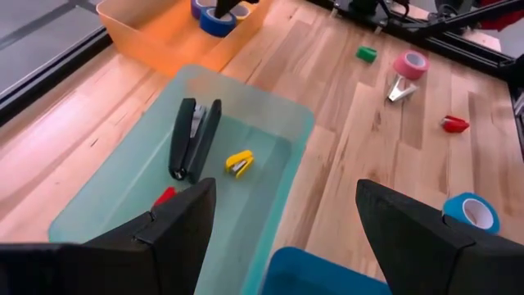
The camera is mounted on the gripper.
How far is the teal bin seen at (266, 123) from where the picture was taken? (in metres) 0.398 meters
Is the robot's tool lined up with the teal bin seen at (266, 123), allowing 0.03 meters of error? no
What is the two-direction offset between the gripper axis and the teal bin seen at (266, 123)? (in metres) 0.007 meters to the left, 0.043 meters down
